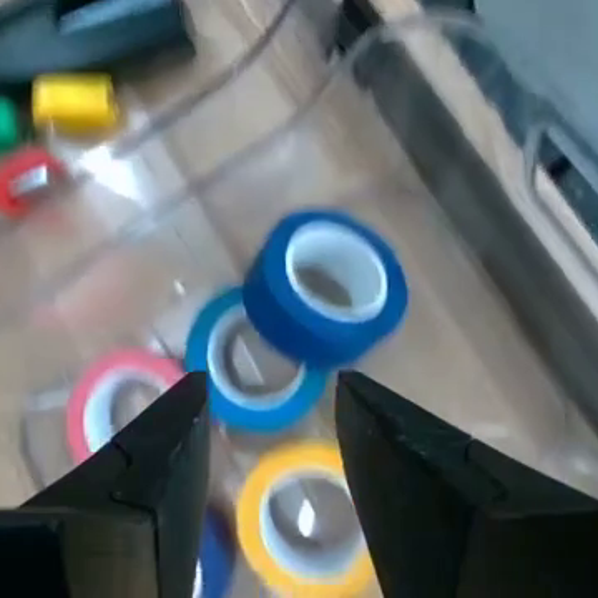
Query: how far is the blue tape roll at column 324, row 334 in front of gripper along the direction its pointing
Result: 8.3 cm
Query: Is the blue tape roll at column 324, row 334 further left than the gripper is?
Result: nope
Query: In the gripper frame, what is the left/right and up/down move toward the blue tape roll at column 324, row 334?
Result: right by 2.4 cm, down by 2.5 cm
